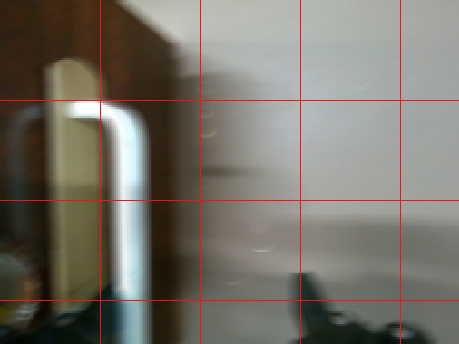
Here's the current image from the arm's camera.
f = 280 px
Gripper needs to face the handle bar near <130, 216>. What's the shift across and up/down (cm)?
left: 3.5 and up: 4.7
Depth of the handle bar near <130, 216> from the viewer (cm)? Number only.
12.4
